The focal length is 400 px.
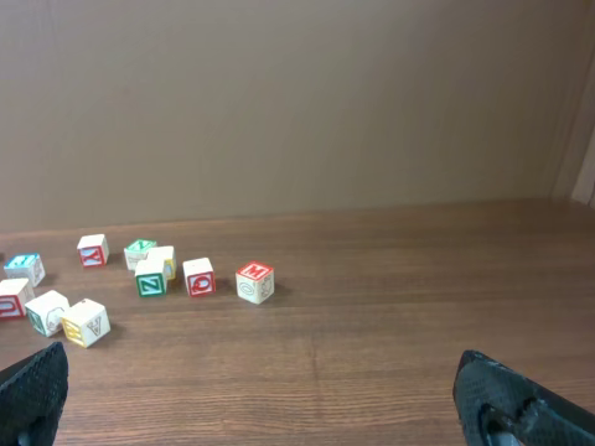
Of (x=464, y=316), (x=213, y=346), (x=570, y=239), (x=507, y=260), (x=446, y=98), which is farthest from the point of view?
(x=446, y=98)

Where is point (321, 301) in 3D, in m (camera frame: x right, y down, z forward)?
(0.024, 0.082, 0.425)

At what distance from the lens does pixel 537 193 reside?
68.0 cm

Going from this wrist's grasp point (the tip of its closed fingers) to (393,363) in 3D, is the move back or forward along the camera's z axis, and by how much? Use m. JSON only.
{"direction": "forward", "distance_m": 0.252}

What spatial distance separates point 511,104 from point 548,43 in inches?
3.43

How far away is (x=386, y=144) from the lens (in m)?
0.612

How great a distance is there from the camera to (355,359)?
0.350 meters

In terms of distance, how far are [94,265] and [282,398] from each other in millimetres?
316

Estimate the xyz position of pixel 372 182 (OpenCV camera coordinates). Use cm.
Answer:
(11.4, -6.2, 63.5)

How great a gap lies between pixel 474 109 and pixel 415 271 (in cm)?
28.4

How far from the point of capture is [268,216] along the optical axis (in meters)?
0.622

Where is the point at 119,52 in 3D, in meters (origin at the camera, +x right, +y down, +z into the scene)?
(-0.235, -0.225, 0.508)

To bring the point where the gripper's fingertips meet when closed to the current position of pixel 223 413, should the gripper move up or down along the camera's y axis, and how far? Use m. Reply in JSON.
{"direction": "down", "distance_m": 0.109}

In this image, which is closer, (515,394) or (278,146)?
(515,394)

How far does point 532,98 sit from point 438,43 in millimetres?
169

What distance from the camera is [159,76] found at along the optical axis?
528 mm

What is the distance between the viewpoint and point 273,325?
0.391 m

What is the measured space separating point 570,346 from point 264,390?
267 millimetres

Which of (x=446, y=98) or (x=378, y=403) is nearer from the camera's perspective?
(x=378, y=403)

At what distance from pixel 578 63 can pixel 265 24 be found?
443 millimetres

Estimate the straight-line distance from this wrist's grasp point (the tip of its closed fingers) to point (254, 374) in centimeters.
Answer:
25.8

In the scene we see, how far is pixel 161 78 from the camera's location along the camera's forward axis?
53.0 cm

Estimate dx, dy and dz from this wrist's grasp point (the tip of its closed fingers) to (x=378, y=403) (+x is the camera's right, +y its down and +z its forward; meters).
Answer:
(0.070, 0.102, 0.216)

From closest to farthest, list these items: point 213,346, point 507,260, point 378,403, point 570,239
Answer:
point 378,403 → point 213,346 → point 507,260 → point 570,239

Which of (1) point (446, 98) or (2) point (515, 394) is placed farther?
(1) point (446, 98)

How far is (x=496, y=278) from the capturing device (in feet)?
1.523

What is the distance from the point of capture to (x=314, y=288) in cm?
44.7
